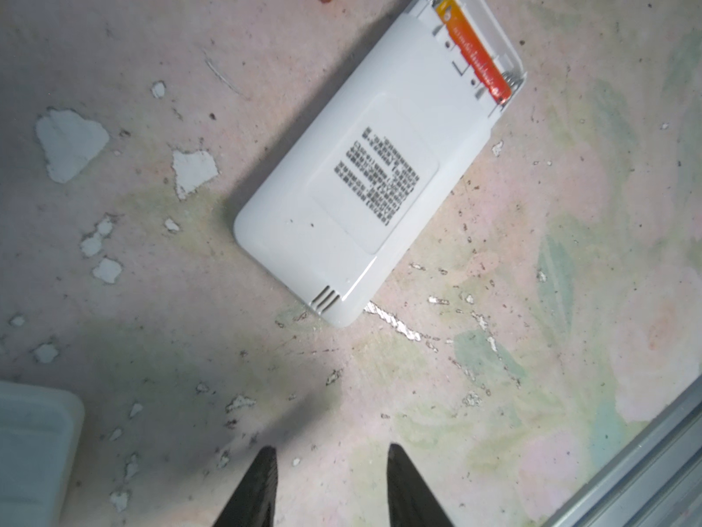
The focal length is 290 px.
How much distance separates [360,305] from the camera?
0.350ft

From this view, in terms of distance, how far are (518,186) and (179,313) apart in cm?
15.6

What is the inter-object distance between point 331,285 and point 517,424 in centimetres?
12.8

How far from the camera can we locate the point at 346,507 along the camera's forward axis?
12.1cm

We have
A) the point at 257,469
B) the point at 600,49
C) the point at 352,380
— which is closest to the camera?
the point at 257,469

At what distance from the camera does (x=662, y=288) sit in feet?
0.616

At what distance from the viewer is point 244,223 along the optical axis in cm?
9.3

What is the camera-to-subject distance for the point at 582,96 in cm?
16.0

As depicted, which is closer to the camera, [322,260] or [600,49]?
[322,260]

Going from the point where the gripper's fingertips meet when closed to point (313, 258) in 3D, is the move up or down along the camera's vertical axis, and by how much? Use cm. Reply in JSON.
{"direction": "up", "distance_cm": 5.9}

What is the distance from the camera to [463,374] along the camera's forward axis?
0.141 metres

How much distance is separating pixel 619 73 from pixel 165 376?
9.72 inches

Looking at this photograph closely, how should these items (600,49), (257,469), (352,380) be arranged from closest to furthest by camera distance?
(257,469), (352,380), (600,49)

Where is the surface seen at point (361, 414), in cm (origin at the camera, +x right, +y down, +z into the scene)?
(0.4, 6.1, 12.3)

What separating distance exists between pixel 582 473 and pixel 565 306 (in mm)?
94

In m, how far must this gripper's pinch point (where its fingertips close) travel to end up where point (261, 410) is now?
0.034

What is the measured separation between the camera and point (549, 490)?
164 millimetres

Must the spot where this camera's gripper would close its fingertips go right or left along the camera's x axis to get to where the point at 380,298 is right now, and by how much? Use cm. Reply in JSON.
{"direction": "right", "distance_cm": 2.0}

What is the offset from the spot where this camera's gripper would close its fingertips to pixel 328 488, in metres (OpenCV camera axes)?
(-0.002, 0.031, 0.029)

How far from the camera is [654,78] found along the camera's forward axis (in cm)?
17.7

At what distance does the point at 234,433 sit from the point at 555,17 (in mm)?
220

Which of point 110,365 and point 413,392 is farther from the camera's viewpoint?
point 413,392

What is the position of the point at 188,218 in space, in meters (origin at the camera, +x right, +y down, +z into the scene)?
(-0.057, -0.014, 0.100)

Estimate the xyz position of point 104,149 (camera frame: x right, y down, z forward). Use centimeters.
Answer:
(-7.9, -3.4, 9.1)

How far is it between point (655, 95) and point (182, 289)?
0.250 meters

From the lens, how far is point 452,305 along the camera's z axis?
0.138 m

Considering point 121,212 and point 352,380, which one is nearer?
point 121,212
